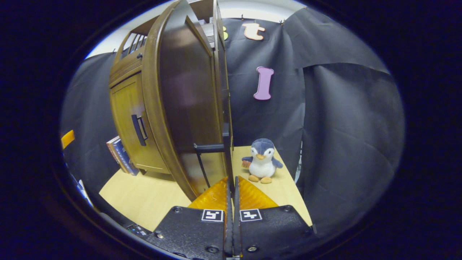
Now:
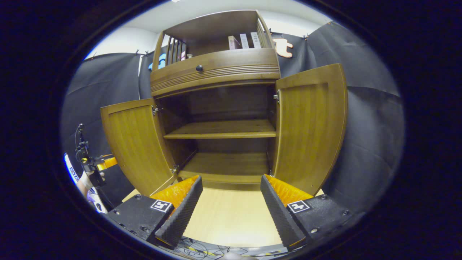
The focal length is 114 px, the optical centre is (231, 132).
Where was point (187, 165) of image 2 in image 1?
hidden
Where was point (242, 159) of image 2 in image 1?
hidden
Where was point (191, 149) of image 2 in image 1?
hidden
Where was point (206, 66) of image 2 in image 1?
[147, 52]
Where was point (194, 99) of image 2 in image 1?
hidden
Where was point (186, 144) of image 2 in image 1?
hidden
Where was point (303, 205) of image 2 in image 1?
on the gripper
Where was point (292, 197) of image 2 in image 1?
on the gripper
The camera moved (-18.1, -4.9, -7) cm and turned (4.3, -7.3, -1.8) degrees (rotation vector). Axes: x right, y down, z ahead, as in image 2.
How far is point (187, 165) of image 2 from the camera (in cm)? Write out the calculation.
Match in image 1: hidden, so can't triangulate
Depth by eye ≈ 70.0 cm
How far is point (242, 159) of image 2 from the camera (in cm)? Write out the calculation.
Match in image 1: hidden, so can't triangulate
Depth by eye ≈ 75.1 cm
